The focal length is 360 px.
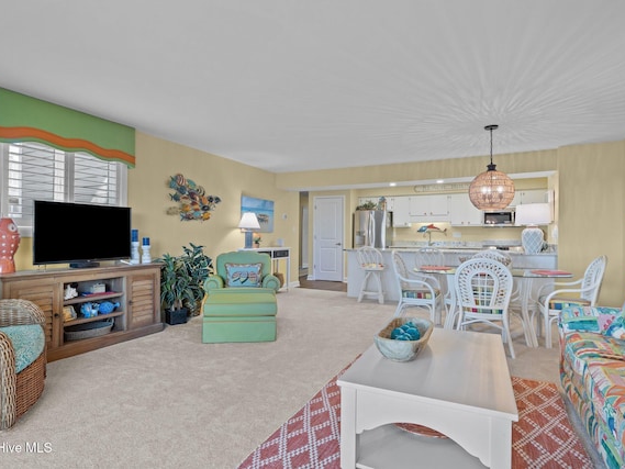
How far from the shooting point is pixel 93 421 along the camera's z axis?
2080mm

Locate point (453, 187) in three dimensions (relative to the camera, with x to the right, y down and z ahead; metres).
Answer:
(2.87, -0.97, 7.44)

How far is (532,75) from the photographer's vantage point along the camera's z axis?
2.83 m

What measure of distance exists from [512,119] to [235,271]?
11.4 ft

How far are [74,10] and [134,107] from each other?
5.25 ft

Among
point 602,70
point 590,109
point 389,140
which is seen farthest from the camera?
point 389,140

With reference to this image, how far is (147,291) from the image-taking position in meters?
3.94

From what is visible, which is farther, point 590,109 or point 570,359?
point 590,109

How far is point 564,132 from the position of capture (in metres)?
4.37

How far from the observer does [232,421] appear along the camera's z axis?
2113 mm

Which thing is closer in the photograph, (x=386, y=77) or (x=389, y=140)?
(x=386, y=77)

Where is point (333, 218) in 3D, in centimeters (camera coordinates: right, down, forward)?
(49, -39, 860)

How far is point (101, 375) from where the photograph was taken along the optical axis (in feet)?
9.04

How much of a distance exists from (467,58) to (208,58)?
6.08 feet

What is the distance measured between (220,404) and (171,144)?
145 inches

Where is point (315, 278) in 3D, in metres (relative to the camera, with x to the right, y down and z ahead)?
(0.07, 1.07, 8.75)

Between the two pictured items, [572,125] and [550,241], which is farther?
[550,241]

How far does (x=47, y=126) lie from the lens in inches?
132

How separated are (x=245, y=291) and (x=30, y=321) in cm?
193

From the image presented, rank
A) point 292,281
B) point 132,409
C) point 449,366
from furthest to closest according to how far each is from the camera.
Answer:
point 292,281 → point 132,409 → point 449,366

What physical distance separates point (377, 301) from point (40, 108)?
4.99 metres

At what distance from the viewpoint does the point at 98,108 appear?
11.6 feet

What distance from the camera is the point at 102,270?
3.47m
